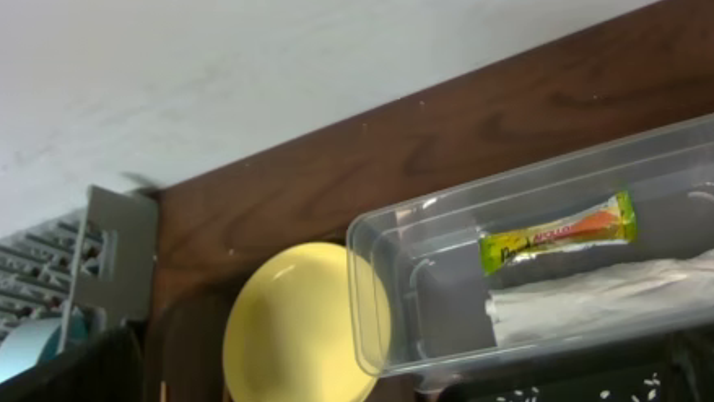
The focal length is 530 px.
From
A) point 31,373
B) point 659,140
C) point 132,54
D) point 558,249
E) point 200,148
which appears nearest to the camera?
point 31,373

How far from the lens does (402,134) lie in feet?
1.947

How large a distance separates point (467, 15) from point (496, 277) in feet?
0.849

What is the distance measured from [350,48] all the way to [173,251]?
0.342 m

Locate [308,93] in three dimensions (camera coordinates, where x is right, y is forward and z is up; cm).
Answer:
(-5.3, 59.4, 12.1)

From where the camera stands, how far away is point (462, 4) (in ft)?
1.641

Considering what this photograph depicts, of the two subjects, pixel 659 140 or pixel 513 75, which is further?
pixel 513 75

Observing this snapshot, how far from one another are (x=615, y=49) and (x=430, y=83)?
0.199 metres

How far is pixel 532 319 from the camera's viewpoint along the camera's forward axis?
0.426 metres

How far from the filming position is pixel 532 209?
1.501 ft

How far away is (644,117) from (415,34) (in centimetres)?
23.7

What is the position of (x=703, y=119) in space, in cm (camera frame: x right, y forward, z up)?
(25.5, 36.6, 6.0)

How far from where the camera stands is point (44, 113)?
58.8 cm

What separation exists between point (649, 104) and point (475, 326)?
265 millimetres

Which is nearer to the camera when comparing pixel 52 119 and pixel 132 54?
pixel 132 54

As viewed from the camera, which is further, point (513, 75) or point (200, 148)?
point (200, 148)

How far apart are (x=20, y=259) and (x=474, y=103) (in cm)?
60.7

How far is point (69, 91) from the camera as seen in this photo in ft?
1.851

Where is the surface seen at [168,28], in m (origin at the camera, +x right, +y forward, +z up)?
(-0.176, 0.502, 0.162)

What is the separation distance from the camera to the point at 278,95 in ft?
1.945

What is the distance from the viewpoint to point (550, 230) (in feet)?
1.449

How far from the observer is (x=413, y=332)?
0.486m

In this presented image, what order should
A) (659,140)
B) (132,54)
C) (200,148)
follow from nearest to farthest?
(659,140)
(132,54)
(200,148)
